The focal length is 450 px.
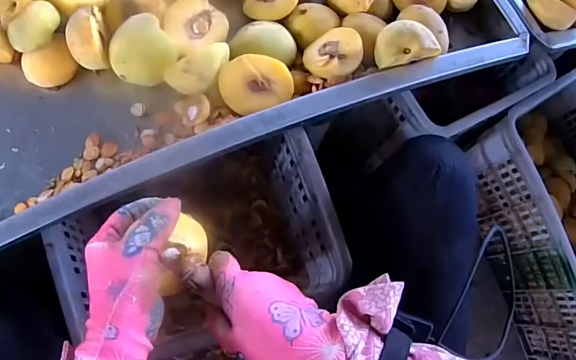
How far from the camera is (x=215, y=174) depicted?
0.845 meters

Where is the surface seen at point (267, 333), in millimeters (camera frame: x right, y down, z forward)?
(-13, 107, 297)

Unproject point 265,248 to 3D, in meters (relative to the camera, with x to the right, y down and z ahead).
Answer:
(-0.037, 0.116, 0.745)

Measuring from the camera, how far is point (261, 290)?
0.316m

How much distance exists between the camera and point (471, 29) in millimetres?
543

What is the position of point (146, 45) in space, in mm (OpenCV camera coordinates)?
(-127, -131, 393)

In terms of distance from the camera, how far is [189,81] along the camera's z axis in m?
0.404

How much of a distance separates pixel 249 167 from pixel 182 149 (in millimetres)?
470

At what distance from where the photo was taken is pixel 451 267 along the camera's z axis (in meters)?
0.385

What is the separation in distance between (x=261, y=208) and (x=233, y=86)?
392 millimetres

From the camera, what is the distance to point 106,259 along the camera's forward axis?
29.5cm

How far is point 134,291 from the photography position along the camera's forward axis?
28.0cm

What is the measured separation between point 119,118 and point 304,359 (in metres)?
0.299

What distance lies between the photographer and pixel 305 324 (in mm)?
306

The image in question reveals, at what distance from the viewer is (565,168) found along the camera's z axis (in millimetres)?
864
